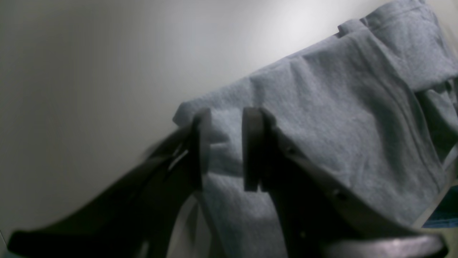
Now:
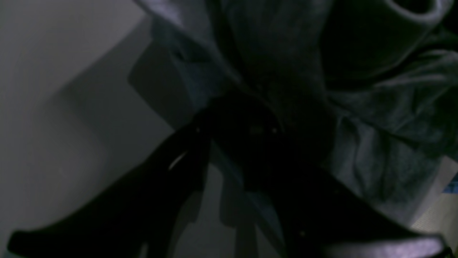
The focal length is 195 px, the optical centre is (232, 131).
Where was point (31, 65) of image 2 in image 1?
[98, 169]
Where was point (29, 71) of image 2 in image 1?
[96, 173]
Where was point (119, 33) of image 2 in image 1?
[154, 143]
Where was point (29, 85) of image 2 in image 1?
[96, 183]
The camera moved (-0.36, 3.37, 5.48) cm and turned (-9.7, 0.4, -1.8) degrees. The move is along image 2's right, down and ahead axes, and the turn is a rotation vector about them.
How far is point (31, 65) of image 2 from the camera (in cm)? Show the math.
Match in image 1: (98, 169)
Lens distortion: too large to triangulate
Depth by eye ≈ 9.6 cm
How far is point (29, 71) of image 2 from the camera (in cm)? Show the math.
Match in image 1: (96, 173)
Lens distortion: too large to triangulate
Depth by eye ≈ 9.5 cm
